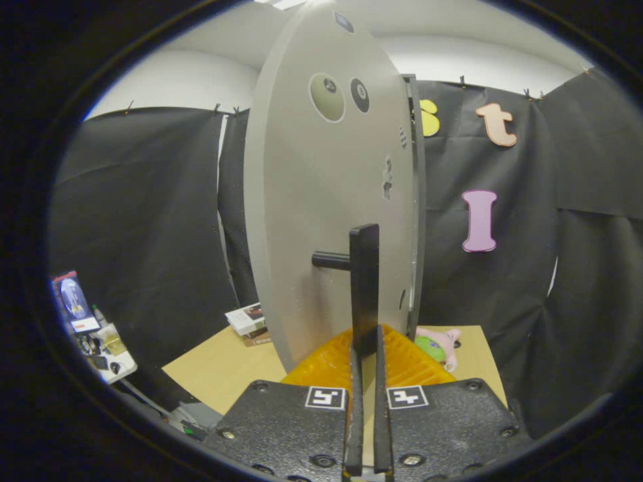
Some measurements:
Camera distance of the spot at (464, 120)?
39.7 cm

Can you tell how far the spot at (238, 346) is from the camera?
32.4 cm

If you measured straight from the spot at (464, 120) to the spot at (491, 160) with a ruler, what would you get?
14.2 cm

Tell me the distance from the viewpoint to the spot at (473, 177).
42.5 cm

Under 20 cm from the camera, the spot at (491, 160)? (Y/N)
N

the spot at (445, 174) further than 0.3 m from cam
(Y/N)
Y

